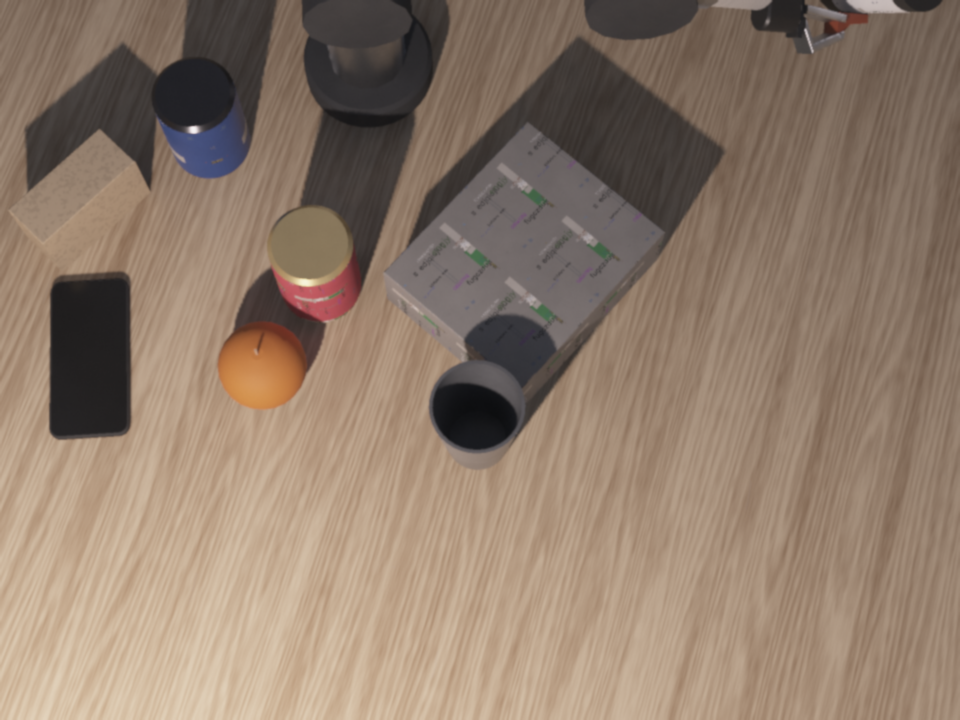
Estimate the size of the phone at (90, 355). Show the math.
True size ≈ 14.7 cm
Endpoints: (90, 280), (90, 437)
Apparent size = 437 − 280 = 157 px
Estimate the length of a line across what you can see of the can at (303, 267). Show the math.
True size ≈ 7.2 cm
Endpoints: (275, 277), (354, 250)
Apparent size = √((354 − 275)² + (277 − 250)²) = 83 px
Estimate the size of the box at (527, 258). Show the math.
True size ≈ 20.3 cm
Endpoints: (446, 347), (599, 179)
Apparent size = √((599 − 446)² + (347 − 179)²) = 227 px
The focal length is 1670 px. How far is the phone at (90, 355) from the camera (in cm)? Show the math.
Depth = focal length × true size / apparent size = 1670 × 14.7 / 157 = 156.4 cm
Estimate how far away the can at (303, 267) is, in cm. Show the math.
Depth = focal length × true size / apparent size = 1670 × 7.2 / 83 = 144.9 cm
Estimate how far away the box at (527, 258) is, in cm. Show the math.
Depth = focal length × true size / apparent size = 1670 × 20.3 / 227 = 149.3 cm
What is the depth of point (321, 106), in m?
1.577
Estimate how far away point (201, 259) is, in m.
1.544
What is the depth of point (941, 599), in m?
1.452
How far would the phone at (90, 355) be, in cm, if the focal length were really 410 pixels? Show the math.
Depth = focal length × true size / apparent size = 410 × 14.7 / 157 = 38.4 cm
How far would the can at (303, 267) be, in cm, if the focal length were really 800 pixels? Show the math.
Depth = focal length × true size / apparent size = 800 × 7.2 / 83 = 69.4 cm
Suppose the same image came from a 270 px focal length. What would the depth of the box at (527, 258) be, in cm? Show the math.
Depth = focal length × true size / apparent size = 270 × 20.3 / 227 = 24.1 cm
